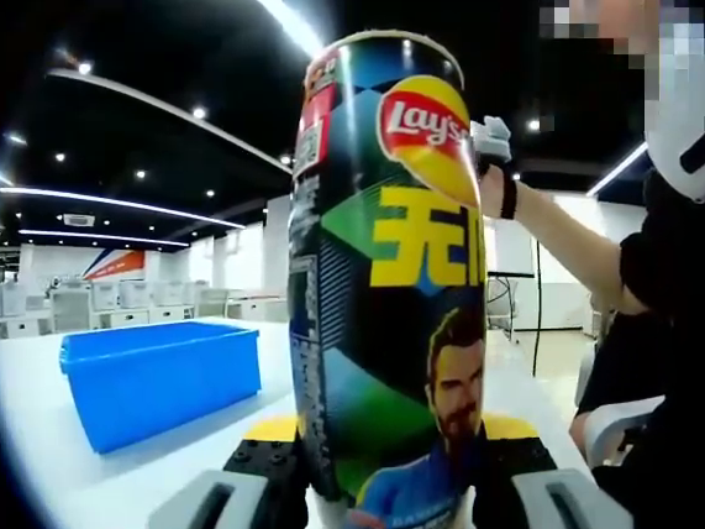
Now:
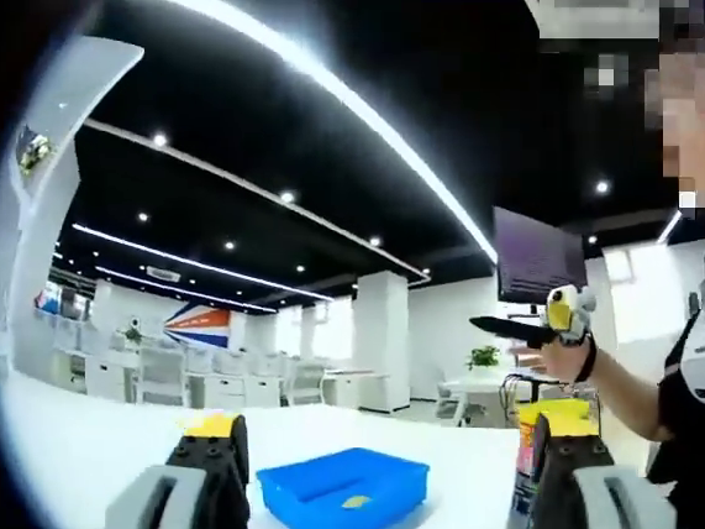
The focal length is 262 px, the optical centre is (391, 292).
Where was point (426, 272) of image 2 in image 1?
hidden
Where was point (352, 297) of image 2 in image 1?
[263, 223]
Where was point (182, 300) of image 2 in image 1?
[98, 248]
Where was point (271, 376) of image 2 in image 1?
[175, 305]
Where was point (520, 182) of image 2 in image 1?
hidden
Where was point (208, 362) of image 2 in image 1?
[113, 297]
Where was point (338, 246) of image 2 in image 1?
[249, 166]
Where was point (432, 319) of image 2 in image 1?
hidden
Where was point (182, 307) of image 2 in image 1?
[98, 254]
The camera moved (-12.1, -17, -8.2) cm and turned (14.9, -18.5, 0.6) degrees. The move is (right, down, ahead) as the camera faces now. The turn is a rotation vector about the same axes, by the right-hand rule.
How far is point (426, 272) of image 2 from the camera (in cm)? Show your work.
Match in image 1: hidden, so can't triangulate
Estimated depth ≈ 518.3 cm
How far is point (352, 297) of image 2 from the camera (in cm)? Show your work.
Match in image 1: (263, 223)
Lens distortion: too large to triangulate
Estimated depth ≈ 603.9 cm
